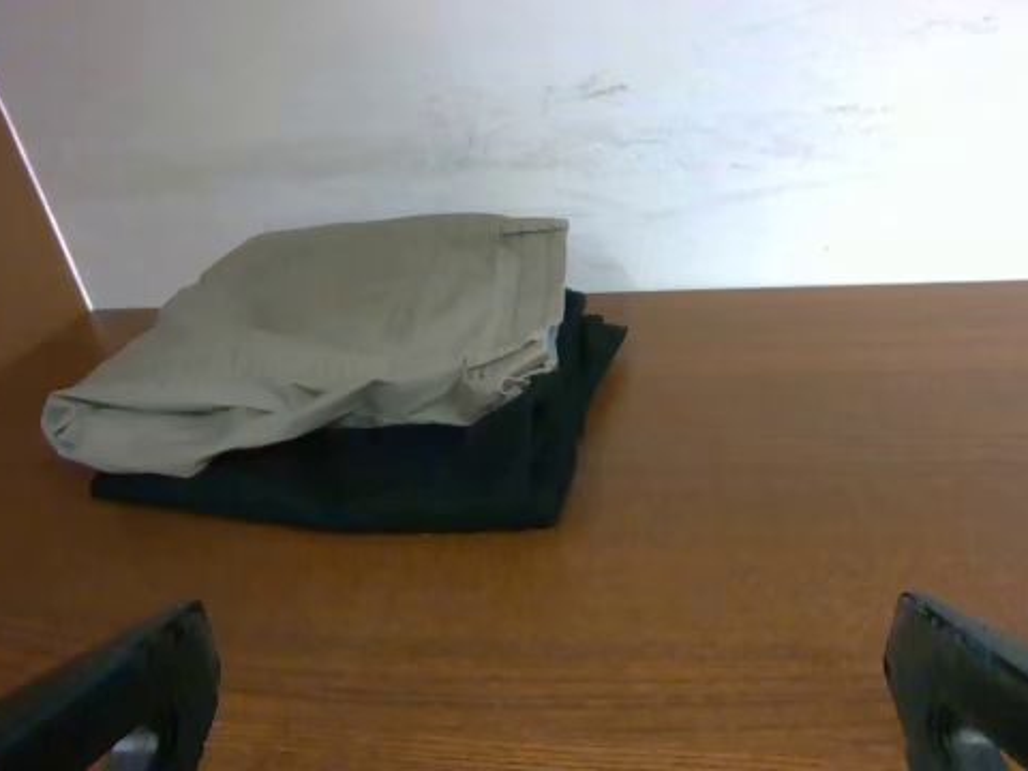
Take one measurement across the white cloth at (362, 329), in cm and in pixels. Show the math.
Actual size: about 29.2 cm
Edge pixels: (80, 382), (562, 292)
Size in pixels = sqrt((562 - 80)^2 + (382 - 292)^2) = 490 px
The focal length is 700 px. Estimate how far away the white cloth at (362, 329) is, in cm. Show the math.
Depth = focal length * actual size / size in pixels = 700 * 29.2 / 490 = 41.7 cm
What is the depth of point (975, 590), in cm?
30.7
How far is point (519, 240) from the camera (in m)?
0.527
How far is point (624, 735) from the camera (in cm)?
26.1
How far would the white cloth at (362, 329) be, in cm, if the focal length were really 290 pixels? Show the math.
Depth = focal length * actual size / size in pixels = 290 * 29.2 / 490 = 17.3 cm
